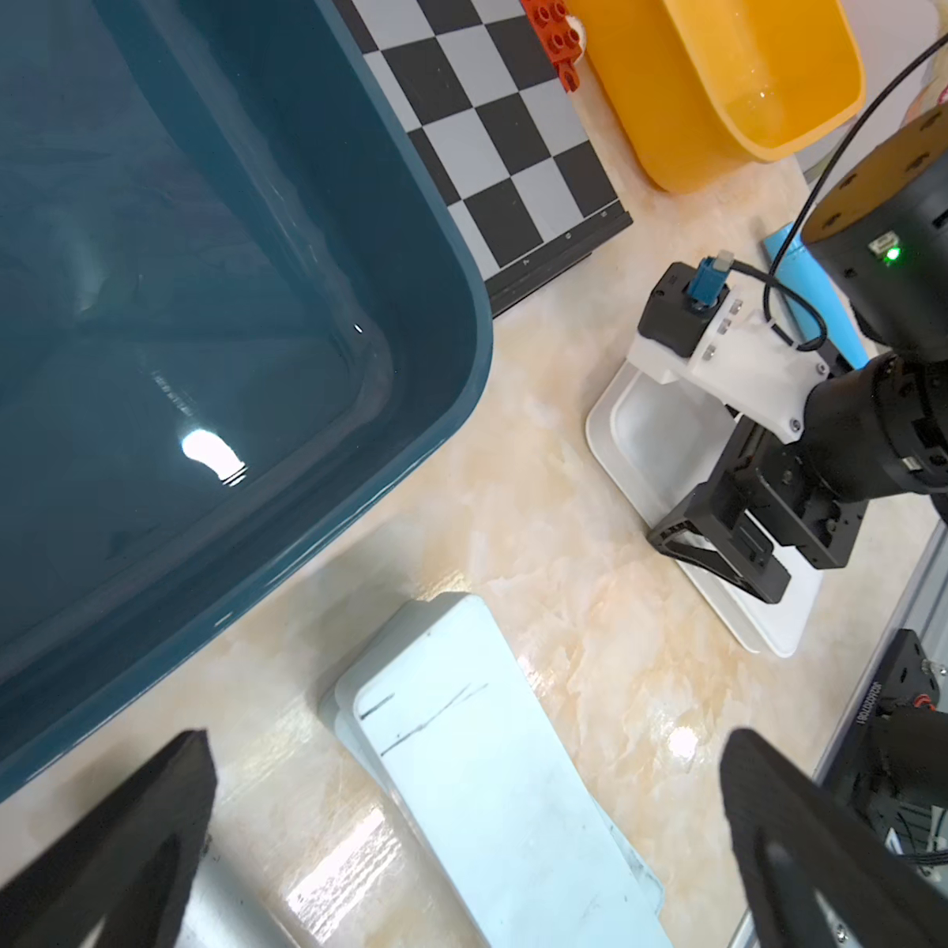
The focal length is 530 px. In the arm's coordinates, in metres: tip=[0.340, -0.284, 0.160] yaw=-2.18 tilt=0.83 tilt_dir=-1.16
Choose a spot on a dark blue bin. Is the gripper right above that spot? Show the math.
Dark blue bin: at (105, 330)
Where the gripper would land: (294, 661)
Error right in the image ≈ -0.078 m
Error up in the image ≈ 0.117 m
Image right, in the arm's axes = (cos(yaw), sin(yaw)) = (cos(-2.18), sin(-2.18)) = (-0.572, -0.820)
Image up, in the arm's axes = (-sin(yaw), cos(yaw)) = (0.820, -0.572)
Move = error right × image right + error up × image up = -0.078 × (-0.572, -0.820) + 0.117 × (0.820, -0.572) = (0.141, -0.003) m
Goal = tip + move = (0.340, -0.284) + (0.141, -0.003) = (0.481, -0.287) m
Distance to move = √(0.141² + (-0.003)²) = 0.141 m
Lined up (within 0.02 m)? 0.141 ≥ 0.02, so no
